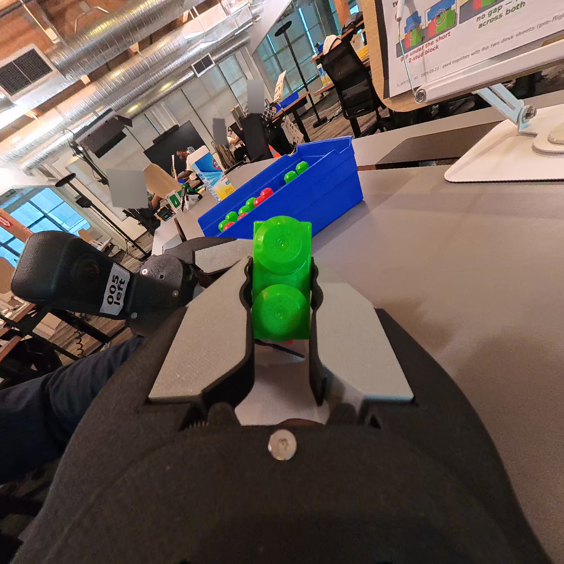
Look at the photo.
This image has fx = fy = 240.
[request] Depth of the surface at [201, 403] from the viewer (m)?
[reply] Approx. 0.06 m.
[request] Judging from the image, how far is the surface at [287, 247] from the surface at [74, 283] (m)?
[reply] Approx. 0.14 m.
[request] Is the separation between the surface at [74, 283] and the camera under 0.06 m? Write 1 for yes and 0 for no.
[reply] 0
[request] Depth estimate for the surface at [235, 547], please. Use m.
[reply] Approx. 0.04 m.
